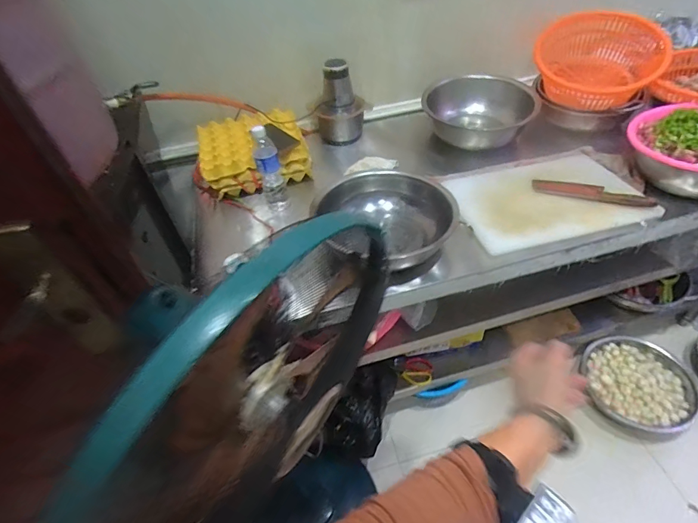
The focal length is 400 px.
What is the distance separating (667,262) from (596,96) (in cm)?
59.0

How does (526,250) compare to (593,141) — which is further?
(593,141)

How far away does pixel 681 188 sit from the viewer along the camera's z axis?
1.031 m

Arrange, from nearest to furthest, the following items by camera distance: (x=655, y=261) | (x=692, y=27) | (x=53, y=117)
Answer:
1. (x=53, y=117)
2. (x=655, y=261)
3. (x=692, y=27)

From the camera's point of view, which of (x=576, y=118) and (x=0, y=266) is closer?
(x=0, y=266)

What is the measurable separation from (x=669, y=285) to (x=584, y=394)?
565 mm

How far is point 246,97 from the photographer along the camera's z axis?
59.49 inches

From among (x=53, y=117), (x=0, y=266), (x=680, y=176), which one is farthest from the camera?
(x=680, y=176)

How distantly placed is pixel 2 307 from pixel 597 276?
151.5 centimetres

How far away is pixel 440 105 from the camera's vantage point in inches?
54.43

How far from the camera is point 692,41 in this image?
4.758 ft

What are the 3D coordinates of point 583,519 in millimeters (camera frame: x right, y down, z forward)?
(723, 793, 1178)

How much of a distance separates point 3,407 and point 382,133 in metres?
1.264

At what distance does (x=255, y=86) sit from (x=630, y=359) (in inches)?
68.26

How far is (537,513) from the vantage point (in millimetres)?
337

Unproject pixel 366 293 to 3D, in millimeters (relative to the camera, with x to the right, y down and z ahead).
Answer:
(28, 49, 598)

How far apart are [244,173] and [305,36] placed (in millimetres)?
650

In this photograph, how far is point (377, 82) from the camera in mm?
1505

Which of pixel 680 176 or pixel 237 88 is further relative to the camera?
pixel 237 88

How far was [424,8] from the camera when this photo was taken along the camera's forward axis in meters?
1.322

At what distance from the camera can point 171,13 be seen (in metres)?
1.179

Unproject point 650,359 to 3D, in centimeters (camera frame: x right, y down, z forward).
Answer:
(112.2, 36.5, 143.3)

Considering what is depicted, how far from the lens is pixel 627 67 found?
1445 mm
